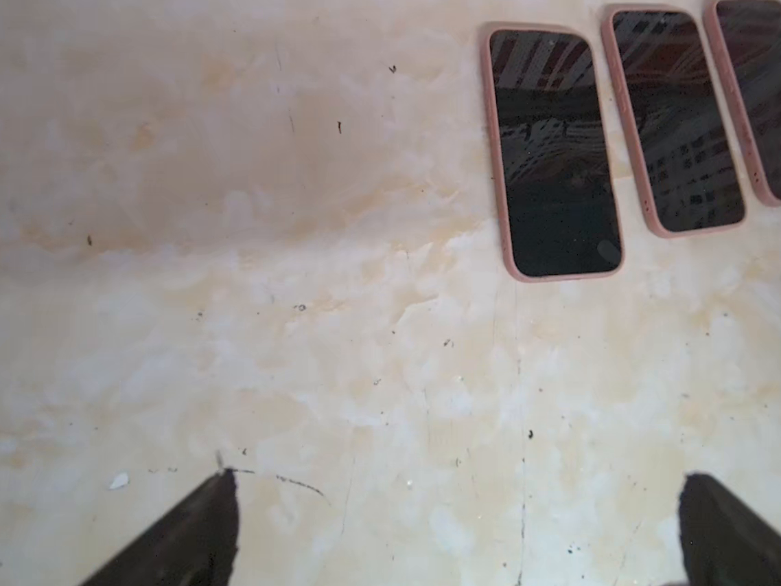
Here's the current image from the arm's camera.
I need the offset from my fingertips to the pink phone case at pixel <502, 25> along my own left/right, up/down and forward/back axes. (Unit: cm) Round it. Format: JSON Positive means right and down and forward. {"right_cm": 3, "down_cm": -7, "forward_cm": 27}
